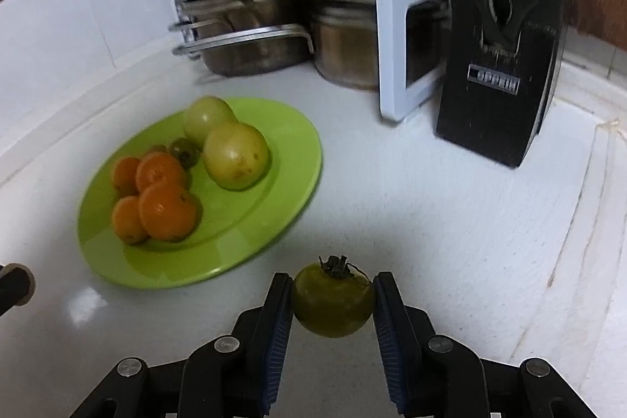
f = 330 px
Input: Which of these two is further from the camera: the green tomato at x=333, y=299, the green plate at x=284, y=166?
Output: The green plate
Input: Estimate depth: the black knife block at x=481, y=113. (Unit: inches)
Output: Roughly 9.5 inches
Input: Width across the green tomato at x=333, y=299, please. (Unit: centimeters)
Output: Roughly 2.9 centimeters
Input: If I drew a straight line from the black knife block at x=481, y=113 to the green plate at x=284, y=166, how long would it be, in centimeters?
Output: Roughly 16.1 centimeters
